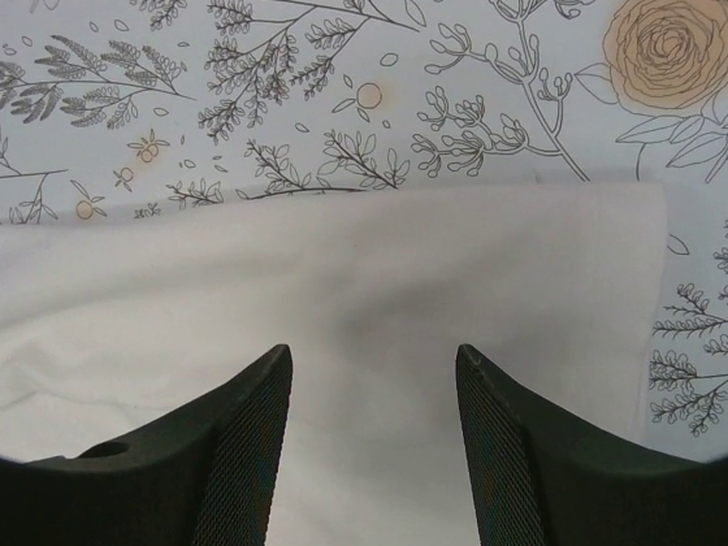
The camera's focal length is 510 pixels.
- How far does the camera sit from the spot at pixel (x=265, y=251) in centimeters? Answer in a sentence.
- Relative to the camera, the spot at pixel (x=265, y=251) sits at a depth of 20 cm.
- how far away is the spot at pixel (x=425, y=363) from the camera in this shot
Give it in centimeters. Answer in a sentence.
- The depth of the spot at pixel (x=425, y=363) is 19 cm.
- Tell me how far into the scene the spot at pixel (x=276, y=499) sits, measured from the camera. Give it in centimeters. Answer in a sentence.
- Along the camera's viewing axis, the spot at pixel (x=276, y=499) is 22 cm out.
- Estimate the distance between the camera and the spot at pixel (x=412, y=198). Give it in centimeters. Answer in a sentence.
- The camera sees the spot at pixel (x=412, y=198) at a depth of 18 cm.
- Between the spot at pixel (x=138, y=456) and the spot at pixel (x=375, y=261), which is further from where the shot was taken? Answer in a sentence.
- From the camera's viewpoint, the farther of the spot at pixel (x=375, y=261) and the spot at pixel (x=138, y=456) is the spot at pixel (x=375, y=261).
